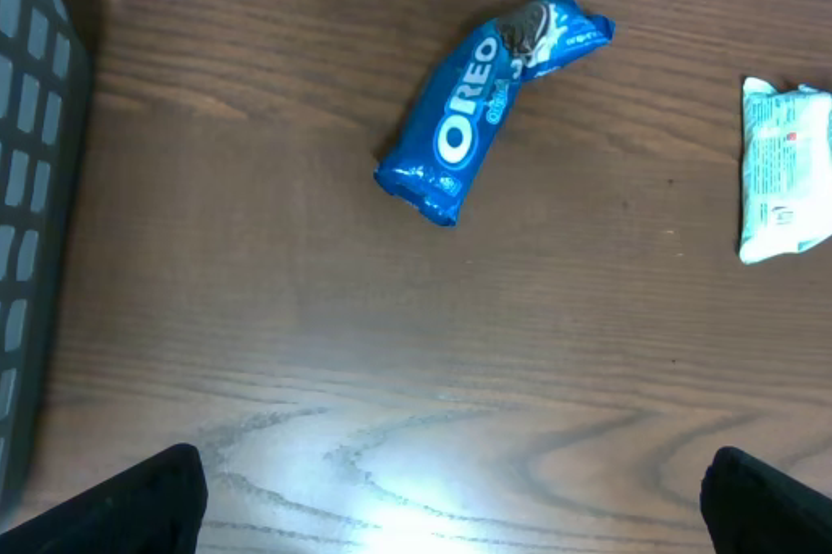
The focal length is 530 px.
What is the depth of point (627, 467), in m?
0.369
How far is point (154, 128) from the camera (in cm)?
32.7
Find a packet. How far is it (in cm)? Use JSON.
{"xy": [800, 121], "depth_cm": 38.1}
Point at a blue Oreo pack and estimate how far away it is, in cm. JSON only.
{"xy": [546, 36], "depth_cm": 31.8}
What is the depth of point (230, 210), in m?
0.333
